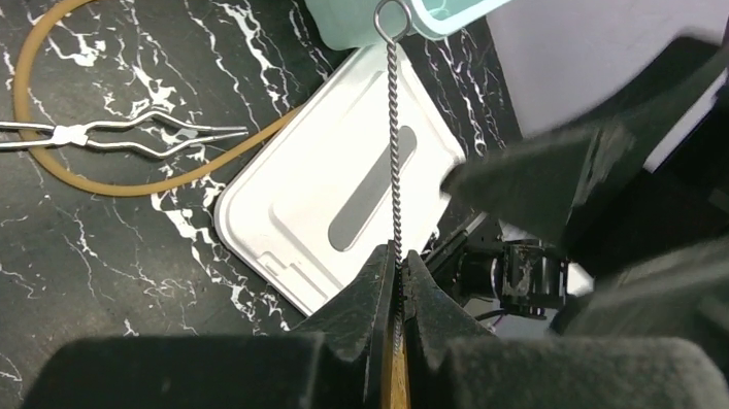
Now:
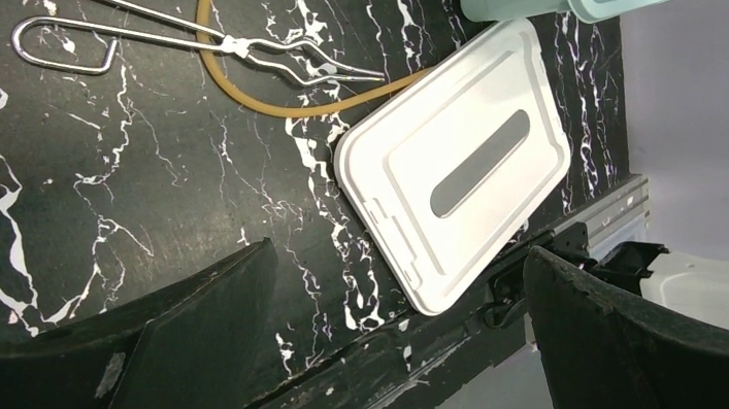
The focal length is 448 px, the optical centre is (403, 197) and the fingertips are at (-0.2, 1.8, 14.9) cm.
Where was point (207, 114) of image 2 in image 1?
[54, 213]
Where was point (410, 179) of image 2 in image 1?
[301, 222]
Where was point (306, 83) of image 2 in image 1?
[164, 154]
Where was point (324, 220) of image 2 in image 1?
[219, 287]
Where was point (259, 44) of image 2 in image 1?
[99, 127]
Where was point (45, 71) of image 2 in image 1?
out of view
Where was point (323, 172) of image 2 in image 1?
[206, 238]
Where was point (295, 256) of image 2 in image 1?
[195, 331]
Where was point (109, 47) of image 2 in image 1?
out of view
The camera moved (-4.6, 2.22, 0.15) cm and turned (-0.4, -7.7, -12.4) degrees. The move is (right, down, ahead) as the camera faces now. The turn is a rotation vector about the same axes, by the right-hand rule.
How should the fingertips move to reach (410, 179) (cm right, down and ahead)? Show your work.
Match in image 1: (301, 222)
Lens distortion: small
With the camera's turn undone = (301, 222) rotated by (0.4, 7.7, 12.4) degrees = (360, 203)
Disparity in x = 360 - 410 = -50 px
Pixels from centre = 360 - 403 = -43 px
Depth = (focal length * move right - pixels from centre * move ahead) / disparity = (448 * (-4.6) - (-43) * 0.15) / (-50) = (-2060.8 - (-6.45)) / (-50) = -2054.35 / (-50) = 41.1 cm
Right of the camera = (x - centre x) * depth / focal length = (410 - 403) * 41.1 / 448 = 0.6 cm
Down from the camera = (y - centre y) * depth / focal length = (179 - 197) * 41.1 / 448 = -1.7 cm
Offset = (right, down, depth) - fingertips = (0.6, -1.7, 41.1) - (-0.2, 1.8, 14.9) = (0.8, -3.5, 26.2) cm
Between the fingers? no
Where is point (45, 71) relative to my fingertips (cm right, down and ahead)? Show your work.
Match in image 1: out of view, so can't triangulate
Depth ≈ 25.8 cm
Right of the camera ≈ -21.0 cm
Down from the camera ≈ -7.4 cm
Offset = (right, down, depth) - fingertips = (-21.0, -7.4, 25.8) - (-0.2, 1.8, 14.9) = (-20.8, -9.2, 10.9) cm
Between the fingers? no
